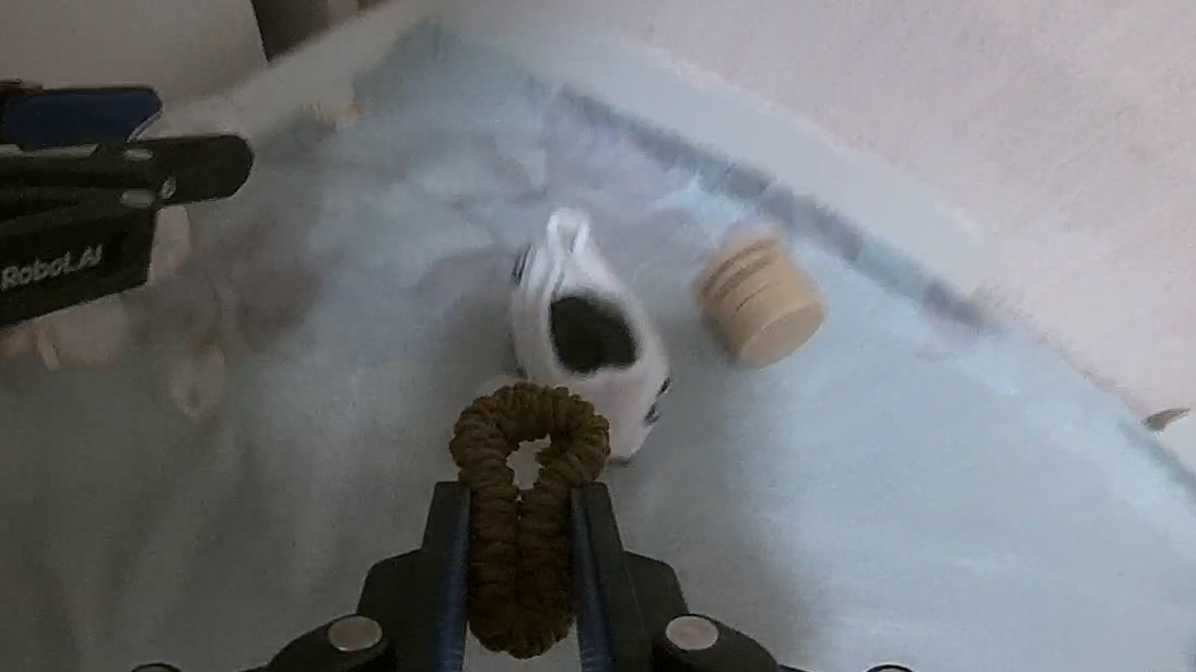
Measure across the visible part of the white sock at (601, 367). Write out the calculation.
Actual span ≈ 5.3 cm
Opposite edges: (525, 248), (646, 436)
Span in the image = √((646 - 525)² + (436 - 248)²) = 224 px
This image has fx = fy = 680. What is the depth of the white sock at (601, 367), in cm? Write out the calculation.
Depth = focal length · actual span / span in the image = 680 · 5.3 / 224 = 16.1 cm
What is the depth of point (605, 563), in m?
0.090
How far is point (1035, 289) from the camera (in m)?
0.169
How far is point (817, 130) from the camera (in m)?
0.194
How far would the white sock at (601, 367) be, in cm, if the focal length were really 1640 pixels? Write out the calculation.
Depth = focal length · actual span / span in the image = 1640 · 5.3 / 224 = 38.8 cm
